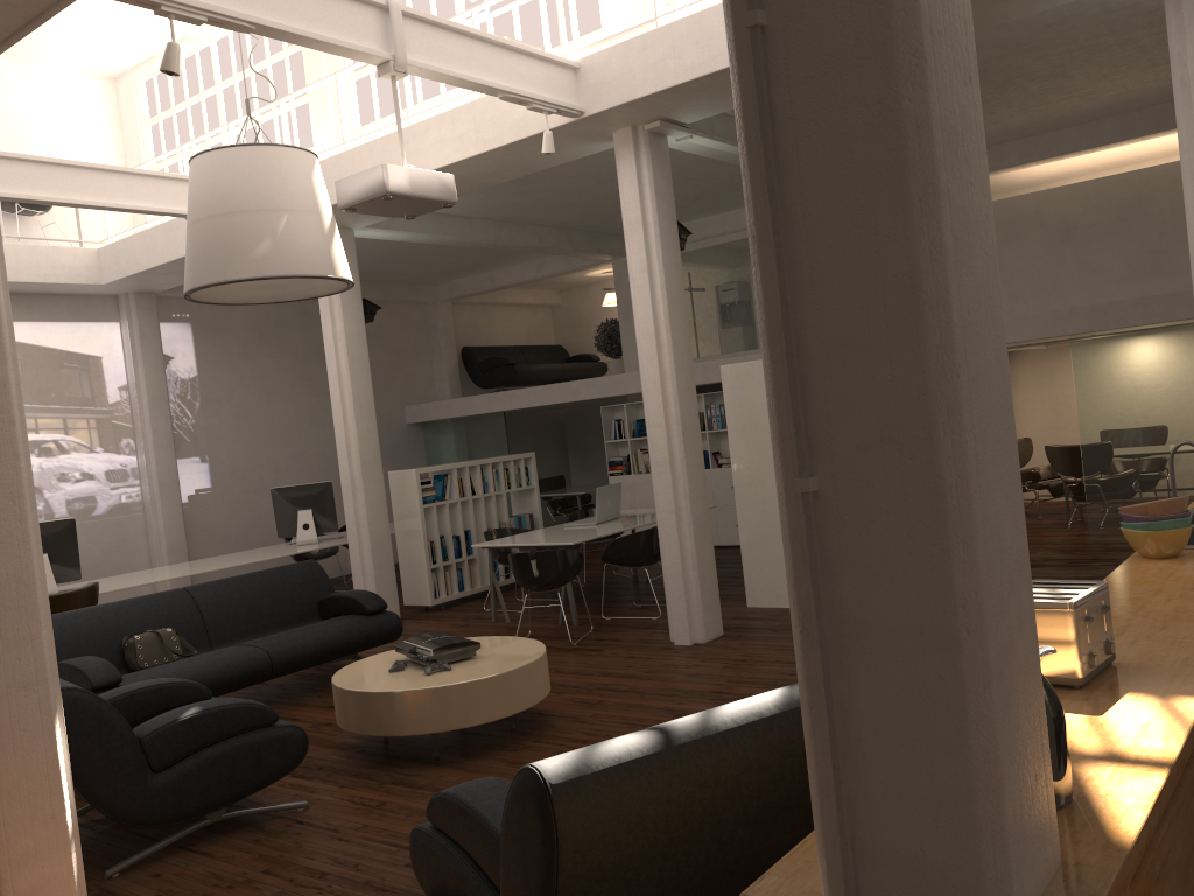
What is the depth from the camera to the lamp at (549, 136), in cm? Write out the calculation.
Opposite edges: (548, 113), (547, 154)
True size parallel to the image plane ≈ 36.2 cm
Apparent size = √((548 - 547)² + (154 - 113)²) = 41 px
Focal length ≈ 1030 px
Distance from the camera = focal length · true size / apparent size = 1030 · 36.2 / 41 = 909.4 cm
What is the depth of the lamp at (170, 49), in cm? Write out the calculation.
Opposite edges: (170, 14), (172, 76)
True size parallel to the image plane ≈ 37.5 cm
Apparent size = √((172 - 170)² + (76 - 14)²) = 62 px
Distance from the camera = focal length · true size / apparent size = 1030 · 37.5 / 62 = 623.0 cm
